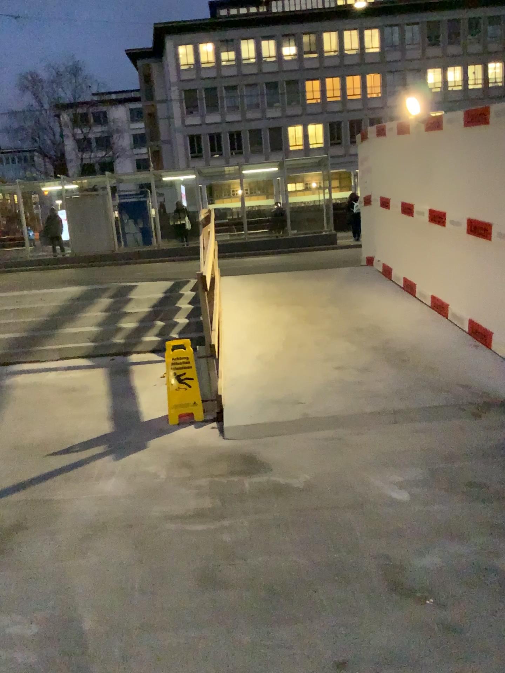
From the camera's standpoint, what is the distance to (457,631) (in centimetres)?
198

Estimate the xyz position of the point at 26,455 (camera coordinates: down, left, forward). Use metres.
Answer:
(0.88, 1.57, 3.88)

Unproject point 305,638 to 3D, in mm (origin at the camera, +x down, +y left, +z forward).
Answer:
(1115, -193, 2004)

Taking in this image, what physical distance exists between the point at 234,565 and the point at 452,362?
3.11 meters

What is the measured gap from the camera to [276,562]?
7.97 ft

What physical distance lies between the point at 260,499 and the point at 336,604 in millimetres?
902

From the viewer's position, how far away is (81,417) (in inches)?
180

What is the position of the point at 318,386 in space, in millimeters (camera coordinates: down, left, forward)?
(470, -548, 4562)

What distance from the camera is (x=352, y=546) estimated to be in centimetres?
250

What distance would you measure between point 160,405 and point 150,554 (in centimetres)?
222

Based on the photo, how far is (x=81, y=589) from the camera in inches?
92.9

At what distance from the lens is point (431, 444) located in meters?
3.48

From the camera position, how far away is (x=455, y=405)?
406 centimetres

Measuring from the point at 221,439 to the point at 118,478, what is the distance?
759mm

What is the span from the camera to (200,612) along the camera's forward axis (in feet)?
7.08

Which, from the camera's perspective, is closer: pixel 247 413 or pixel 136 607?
pixel 136 607

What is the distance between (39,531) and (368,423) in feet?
7.18

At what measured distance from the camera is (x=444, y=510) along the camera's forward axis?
2.74 meters

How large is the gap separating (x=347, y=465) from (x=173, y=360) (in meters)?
1.77
